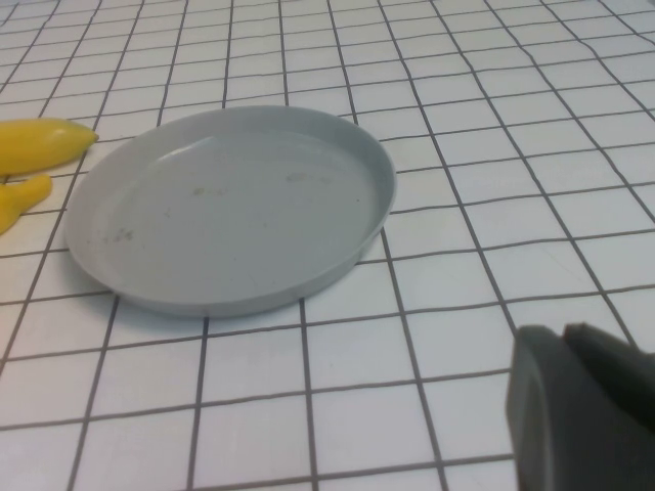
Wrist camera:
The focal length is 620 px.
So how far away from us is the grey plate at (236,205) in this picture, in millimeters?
Around 372 millimeters.
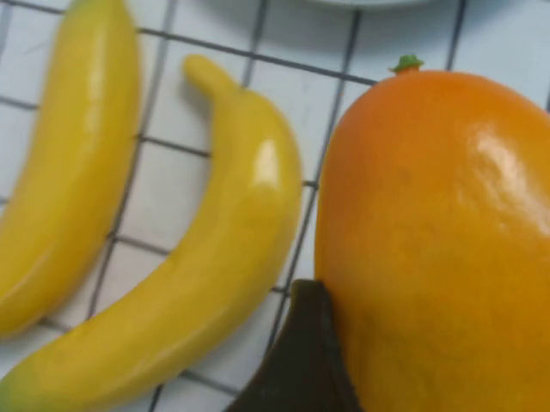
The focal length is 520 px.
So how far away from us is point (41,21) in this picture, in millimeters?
Around 228 millimeters.
